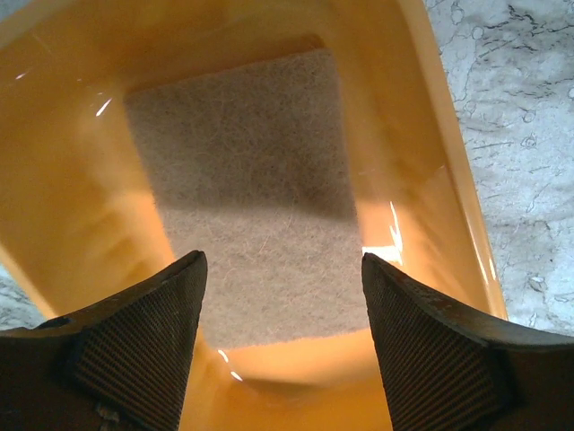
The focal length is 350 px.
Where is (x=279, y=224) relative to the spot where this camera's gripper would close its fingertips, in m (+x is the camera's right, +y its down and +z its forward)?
(0.003, -0.014, 0.025)

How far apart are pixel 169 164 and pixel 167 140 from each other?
0.038 feet

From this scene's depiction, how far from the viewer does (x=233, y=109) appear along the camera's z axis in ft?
0.512

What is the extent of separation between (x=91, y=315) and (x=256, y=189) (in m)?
0.099

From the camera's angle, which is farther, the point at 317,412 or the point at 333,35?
the point at 317,412

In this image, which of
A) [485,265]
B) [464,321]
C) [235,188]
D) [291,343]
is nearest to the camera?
[464,321]

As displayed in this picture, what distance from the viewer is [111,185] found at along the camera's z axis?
0.597ft

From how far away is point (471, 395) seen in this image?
6.3cm

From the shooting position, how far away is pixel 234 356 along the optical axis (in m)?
0.225

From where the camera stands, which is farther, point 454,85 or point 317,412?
point 317,412

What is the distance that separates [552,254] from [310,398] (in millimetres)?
169

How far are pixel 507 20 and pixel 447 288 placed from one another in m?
0.124

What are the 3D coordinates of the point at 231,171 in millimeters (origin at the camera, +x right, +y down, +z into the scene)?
(-26, -21, 166)

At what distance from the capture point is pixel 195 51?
0.513ft

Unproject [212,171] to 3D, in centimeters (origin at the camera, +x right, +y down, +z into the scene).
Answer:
(-3.5, -2.2, 16.7)

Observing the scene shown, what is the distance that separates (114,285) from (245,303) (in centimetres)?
6.8

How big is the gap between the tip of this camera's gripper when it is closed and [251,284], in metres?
0.046

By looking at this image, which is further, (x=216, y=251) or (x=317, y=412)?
(x=317, y=412)

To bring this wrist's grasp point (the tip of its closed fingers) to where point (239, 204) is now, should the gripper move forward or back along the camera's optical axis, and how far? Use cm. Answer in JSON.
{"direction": "forward", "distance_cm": 2.2}

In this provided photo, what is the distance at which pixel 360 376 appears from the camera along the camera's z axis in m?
0.224

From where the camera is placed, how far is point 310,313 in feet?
0.640

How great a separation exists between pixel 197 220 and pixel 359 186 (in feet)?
0.273

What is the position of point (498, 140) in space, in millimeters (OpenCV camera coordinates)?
(103, -37, 170)

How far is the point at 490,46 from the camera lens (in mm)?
154

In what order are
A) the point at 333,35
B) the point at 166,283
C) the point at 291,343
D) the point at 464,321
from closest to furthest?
the point at 464,321
the point at 166,283
the point at 333,35
the point at 291,343

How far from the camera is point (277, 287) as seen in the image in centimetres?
19.0

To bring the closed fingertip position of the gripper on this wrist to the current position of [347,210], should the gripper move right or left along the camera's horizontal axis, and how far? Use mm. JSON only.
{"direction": "right", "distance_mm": 36}
